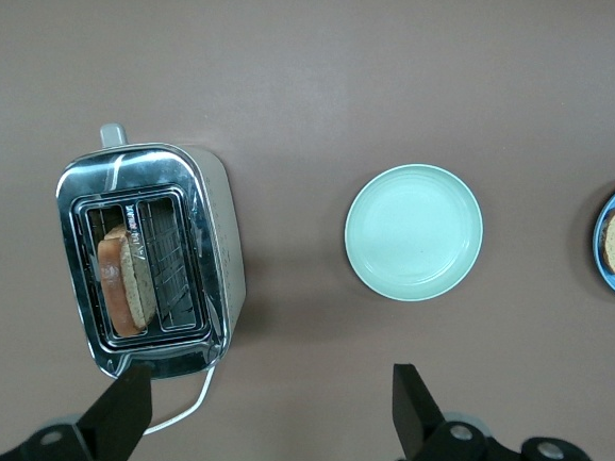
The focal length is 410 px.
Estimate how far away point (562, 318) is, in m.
0.63
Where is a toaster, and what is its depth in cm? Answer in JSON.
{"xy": [166, 194], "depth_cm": 41.0}
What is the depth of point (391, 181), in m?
0.58
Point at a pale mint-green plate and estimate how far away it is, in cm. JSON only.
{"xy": [415, 218], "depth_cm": 59.8}
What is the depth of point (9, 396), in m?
0.63
